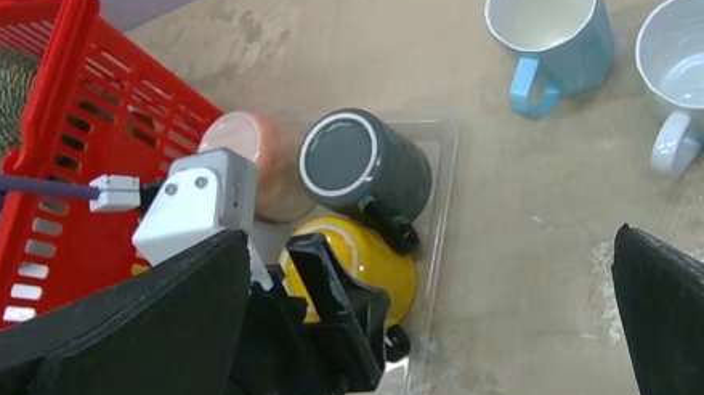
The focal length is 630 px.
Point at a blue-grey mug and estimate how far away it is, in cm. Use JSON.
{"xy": [544, 4], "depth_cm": 47.4}
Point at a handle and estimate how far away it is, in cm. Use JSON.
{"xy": [675, 148], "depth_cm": 40.7}
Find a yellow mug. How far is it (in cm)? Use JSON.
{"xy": [363, 252], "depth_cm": 47.7}
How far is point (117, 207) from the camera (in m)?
0.401
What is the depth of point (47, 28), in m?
0.532
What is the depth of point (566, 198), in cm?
50.9
